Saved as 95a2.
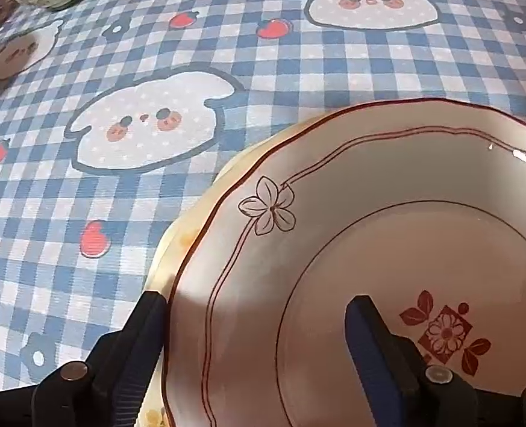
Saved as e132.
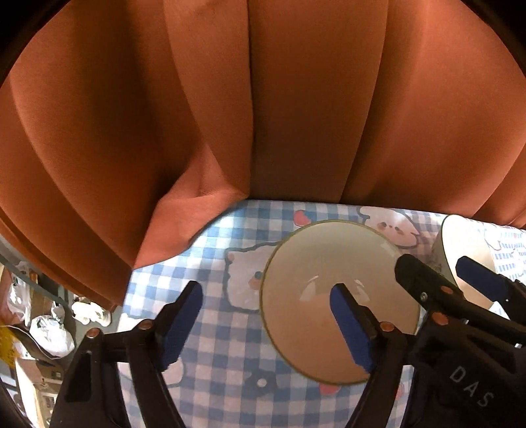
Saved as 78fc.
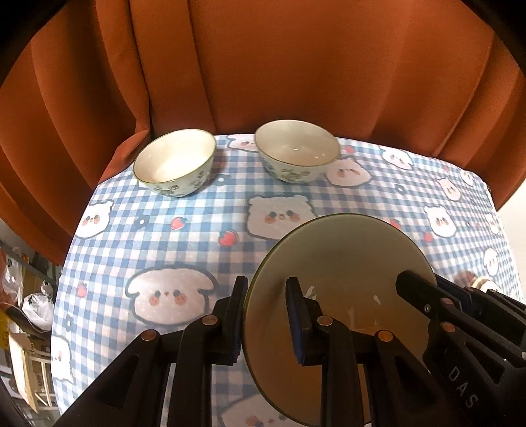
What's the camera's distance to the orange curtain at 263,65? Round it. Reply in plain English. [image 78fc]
The distance between the lens and the orange curtain at 263,65 is 26 cm.
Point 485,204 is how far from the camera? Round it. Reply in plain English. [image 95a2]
Point 485,204 is at a depth of 13 cm.
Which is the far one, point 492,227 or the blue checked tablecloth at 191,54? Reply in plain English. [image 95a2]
Comparing point 492,227 with the blue checked tablecloth at 191,54, the object at greater depth is the blue checked tablecloth at 191,54.
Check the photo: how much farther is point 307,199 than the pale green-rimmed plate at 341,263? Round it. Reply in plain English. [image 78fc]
Point 307,199 is farther from the camera than the pale green-rimmed plate at 341,263 by 17 cm.
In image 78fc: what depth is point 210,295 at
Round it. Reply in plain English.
Relative to the camera, point 210,295 sits at a depth of 22 cm.
